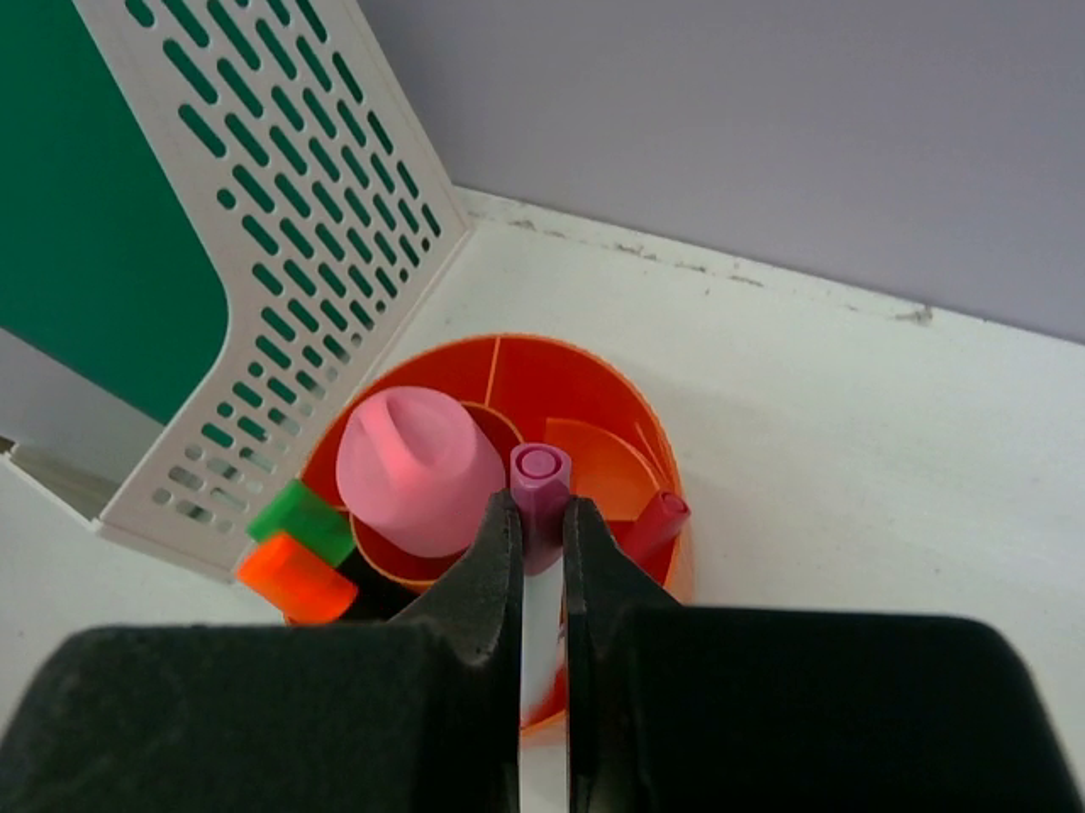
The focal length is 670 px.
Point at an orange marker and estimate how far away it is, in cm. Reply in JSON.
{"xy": [283, 571], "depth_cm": 21.5}
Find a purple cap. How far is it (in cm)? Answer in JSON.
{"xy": [539, 470], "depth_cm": 13.3}
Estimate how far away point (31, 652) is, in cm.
36.7
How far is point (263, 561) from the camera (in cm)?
21.5
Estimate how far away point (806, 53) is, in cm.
24.5
